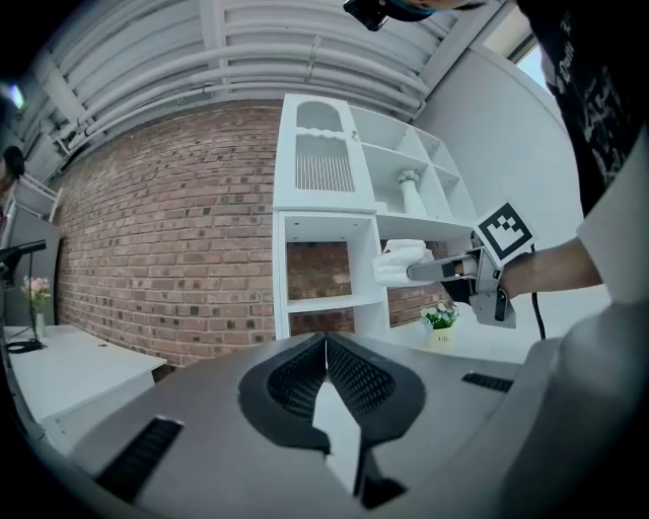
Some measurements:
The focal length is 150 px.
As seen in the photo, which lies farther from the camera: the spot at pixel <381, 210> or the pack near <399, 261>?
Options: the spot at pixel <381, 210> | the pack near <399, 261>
the spot at pixel <381, 210>
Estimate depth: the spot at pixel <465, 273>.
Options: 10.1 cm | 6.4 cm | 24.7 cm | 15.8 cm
15.8 cm
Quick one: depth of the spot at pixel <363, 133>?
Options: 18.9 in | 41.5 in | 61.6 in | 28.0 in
28.0 in
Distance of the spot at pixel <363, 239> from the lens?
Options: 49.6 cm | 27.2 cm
49.6 cm
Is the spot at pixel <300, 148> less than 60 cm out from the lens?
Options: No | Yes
Yes
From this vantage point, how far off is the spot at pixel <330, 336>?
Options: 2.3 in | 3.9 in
3.9 in
